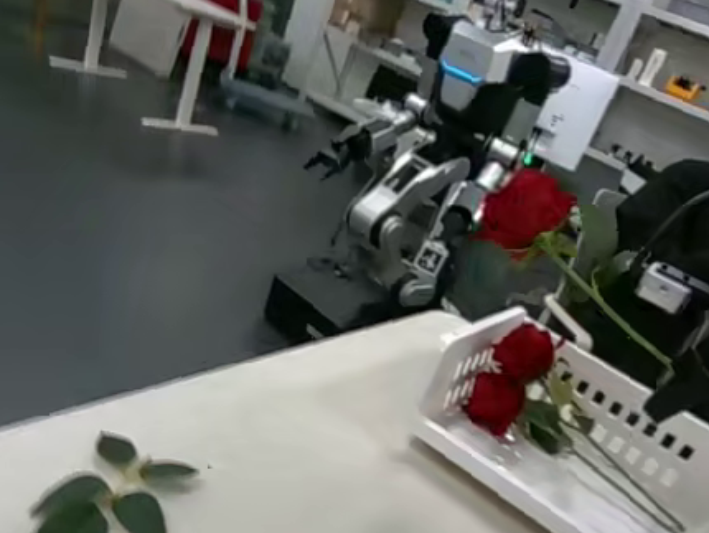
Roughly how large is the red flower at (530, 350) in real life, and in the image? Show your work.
Real size ≈ 6.8 cm
Edges: (503, 371), (549, 337)
Apparent size = √((549 - 503)² + (371 - 337)²) = 57 px
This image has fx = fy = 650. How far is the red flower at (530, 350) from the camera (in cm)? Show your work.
Distance = focal length × real size / apparent size = 650 × 6.8 / 57 = 77.5 cm
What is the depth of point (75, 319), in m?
2.100
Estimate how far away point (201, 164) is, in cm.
397.9
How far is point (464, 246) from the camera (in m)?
2.156
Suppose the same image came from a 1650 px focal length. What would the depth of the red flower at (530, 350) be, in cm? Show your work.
Distance = focal length × real size / apparent size = 1650 × 6.8 / 57 = 196.8 cm
